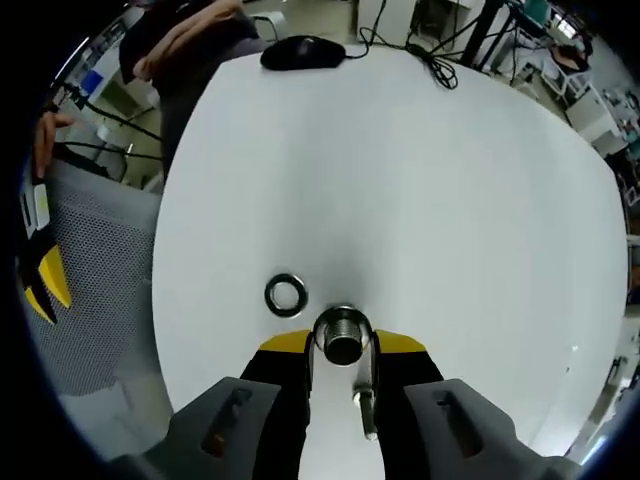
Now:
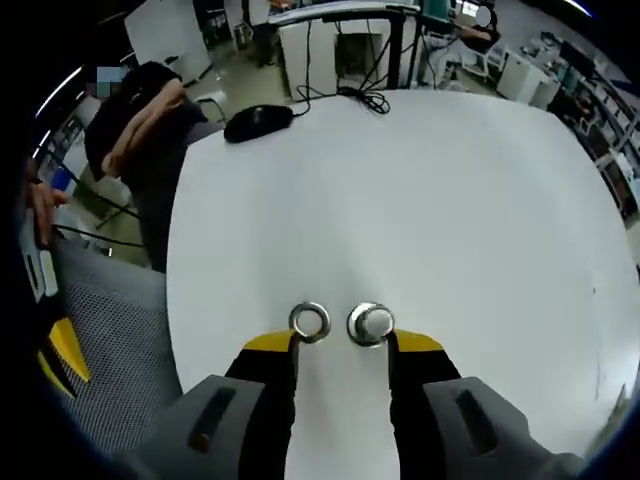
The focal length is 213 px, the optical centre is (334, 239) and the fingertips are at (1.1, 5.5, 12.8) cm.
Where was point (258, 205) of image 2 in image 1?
[274, 149]
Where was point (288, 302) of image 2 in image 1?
[271, 268]
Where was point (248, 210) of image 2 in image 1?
[262, 152]
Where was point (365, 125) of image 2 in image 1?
[423, 92]
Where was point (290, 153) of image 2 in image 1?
[330, 97]
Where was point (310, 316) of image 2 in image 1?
[288, 289]
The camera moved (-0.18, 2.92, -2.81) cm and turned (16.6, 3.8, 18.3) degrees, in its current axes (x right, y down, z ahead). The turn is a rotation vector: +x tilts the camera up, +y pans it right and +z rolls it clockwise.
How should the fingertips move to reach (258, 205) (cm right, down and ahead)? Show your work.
In image 1: (274, 149)
Lens distortion: too large to triangulate
Depth by eye ≈ 22.4 cm
Right of the camera ≈ -8.5 cm
Down from the camera ≈ -3.8 cm
From the fingertips = (right, down, depth) - fingertips = (-8.5, -3.8, 22.4) - (1.1, 5.5, 12.8) = (-9.6, -9.3, 9.6) cm
If I closed now, would that point be between the fingertips? no
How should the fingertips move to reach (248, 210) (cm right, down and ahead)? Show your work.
In image 1: (262, 152)
Lens distortion: too large to triangulate
Depth by eye ≈ 22.2 cm
Right of the camera ≈ -9.6 cm
Down from the camera ≈ -3.2 cm
From the fingertips = (right, down, depth) - fingertips = (-9.6, -3.2, 22.2) - (1.1, 5.5, 12.8) = (-10.7, -8.7, 9.4) cm
If I closed now, would that point be between the fingertips? no
